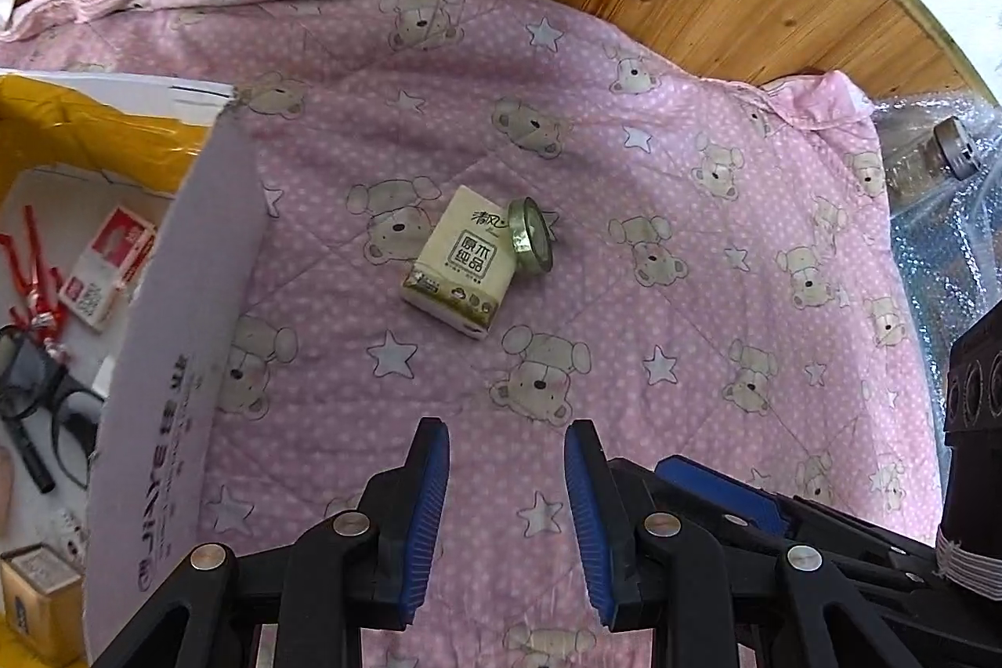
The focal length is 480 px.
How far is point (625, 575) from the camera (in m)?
0.07
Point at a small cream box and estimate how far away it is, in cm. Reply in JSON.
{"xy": [463, 270], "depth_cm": 26.8}
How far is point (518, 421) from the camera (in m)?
0.28
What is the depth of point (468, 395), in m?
0.28
